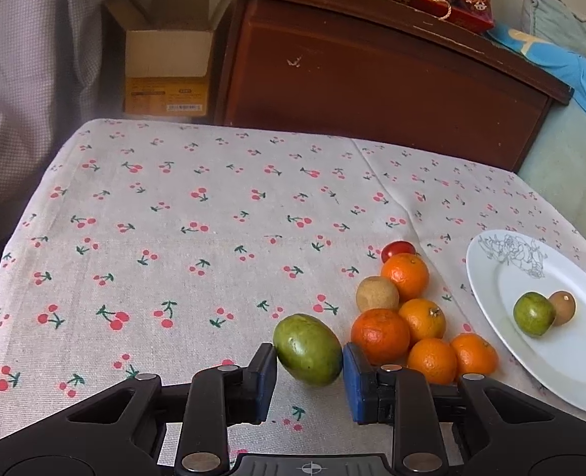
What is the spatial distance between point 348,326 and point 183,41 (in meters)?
0.436

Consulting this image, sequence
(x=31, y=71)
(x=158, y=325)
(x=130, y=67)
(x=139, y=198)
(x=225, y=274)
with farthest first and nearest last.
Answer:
1. (x=130, y=67)
2. (x=31, y=71)
3. (x=139, y=198)
4. (x=225, y=274)
5. (x=158, y=325)

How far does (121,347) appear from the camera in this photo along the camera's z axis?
16.6cm

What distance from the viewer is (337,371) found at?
0.468ft

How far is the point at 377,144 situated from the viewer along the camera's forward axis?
0.415 metres

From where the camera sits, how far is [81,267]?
19.7cm

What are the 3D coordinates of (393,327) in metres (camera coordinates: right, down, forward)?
(0.052, 0.046, 0.186)

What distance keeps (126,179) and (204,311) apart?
0.140 m

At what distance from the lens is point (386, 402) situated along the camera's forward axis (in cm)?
9.6

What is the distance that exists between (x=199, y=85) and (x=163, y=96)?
0.056 meters

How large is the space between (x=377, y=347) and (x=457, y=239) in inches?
6.71

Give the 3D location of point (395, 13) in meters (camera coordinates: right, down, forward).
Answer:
(0.103, -0.236, 0.335)

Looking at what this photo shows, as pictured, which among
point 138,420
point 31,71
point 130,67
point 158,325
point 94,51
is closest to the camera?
point 138,420

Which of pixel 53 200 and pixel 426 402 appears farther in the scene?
pixel 53 200

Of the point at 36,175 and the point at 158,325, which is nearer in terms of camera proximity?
the point at 158,325

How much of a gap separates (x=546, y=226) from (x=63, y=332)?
487mm

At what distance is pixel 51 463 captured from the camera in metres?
0.051

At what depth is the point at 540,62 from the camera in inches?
18.28

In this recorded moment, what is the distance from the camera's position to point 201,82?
0.500 m

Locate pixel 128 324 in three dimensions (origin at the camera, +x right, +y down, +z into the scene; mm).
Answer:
(-85, 43, 177)

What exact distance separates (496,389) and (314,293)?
151 mm

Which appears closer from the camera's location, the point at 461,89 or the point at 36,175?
the point at 36,175

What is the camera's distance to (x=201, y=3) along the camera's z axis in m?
0.641
